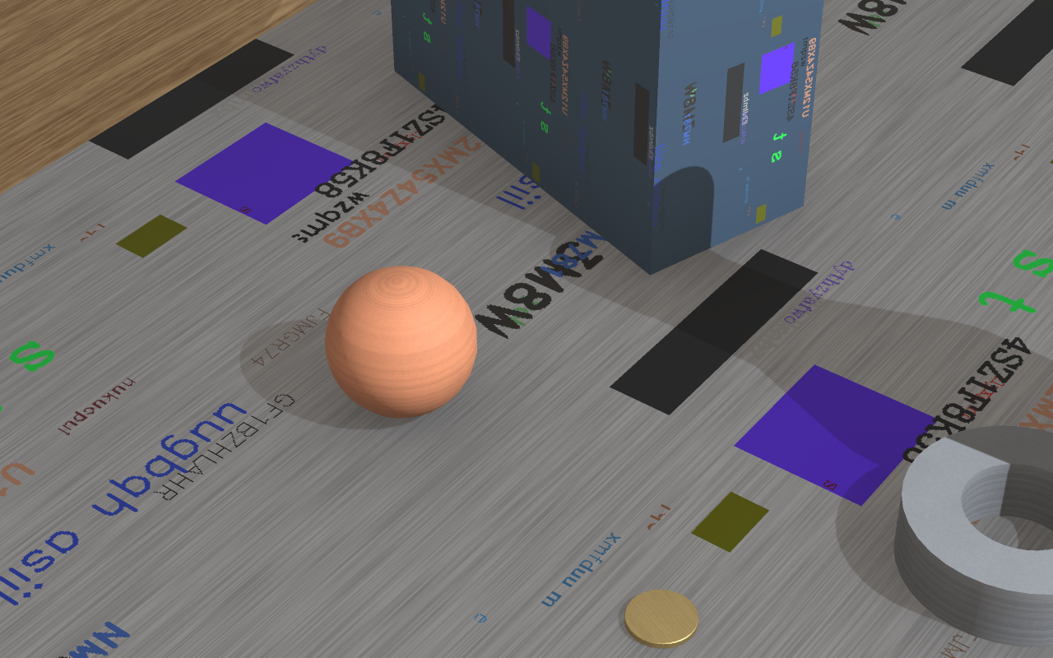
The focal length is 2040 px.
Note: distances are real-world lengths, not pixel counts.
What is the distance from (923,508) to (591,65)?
0.175 m

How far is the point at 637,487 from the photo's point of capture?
0.558 metres

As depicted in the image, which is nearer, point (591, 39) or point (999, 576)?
point (999, 576)

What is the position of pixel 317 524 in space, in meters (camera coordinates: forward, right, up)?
(0.548, -0.056, -0.052)

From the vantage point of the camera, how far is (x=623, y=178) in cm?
62.3

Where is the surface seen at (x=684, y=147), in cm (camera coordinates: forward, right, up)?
(60.9, 4.7, 5.4)

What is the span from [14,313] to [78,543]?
10.5 centimetres

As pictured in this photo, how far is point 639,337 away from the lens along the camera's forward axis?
609mm

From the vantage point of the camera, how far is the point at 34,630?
518 mm

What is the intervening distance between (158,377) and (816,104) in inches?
10.00

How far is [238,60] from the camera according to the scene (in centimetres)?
73.2

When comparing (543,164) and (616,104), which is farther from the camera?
(543,164)

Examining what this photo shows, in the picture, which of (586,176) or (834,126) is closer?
(586,176)

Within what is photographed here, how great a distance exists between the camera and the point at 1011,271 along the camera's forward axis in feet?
2.077

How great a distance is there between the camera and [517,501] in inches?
21.81

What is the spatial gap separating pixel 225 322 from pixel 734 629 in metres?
0.191

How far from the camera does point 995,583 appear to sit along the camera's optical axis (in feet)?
1.651
